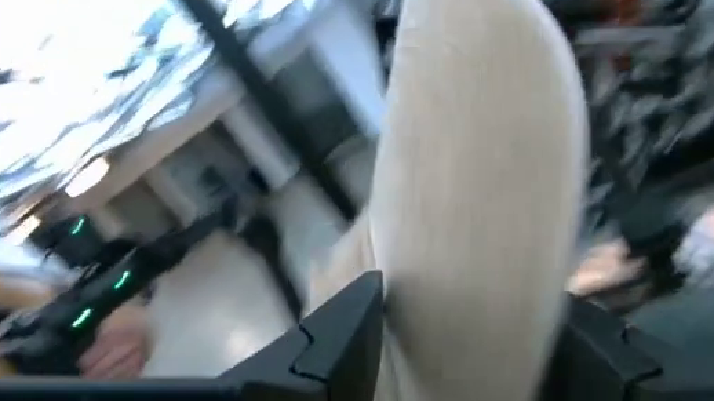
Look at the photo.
Input: The pale cloth at x=474, y=182 relative to the end effector axis, up/down, as seen from the wrist camera? Give it in meters. Answer in a sentence.
Output: The gripper-frame vertical offset from the gripper line to the pale cloth at x=474, y=182 comes out to 0.029 meters up.
Input: Sideways move to line up with the pale cloth at x=474, y=182, please. Give it in meters. Answer in a sentence.
Output: The left/right displacement of the pale cloth at x=474, y=182 relative to the tool tip is 0.005 meters to the right.
Input: Tell me how far into the scene the pale cloth at x=474, y=182 sits, measured from the camera. Give it in meters. Answer in a sentence.
Output: Along the camera's viewing axis, the pale cloth at x=474, y=182 is 0.090 meters out.
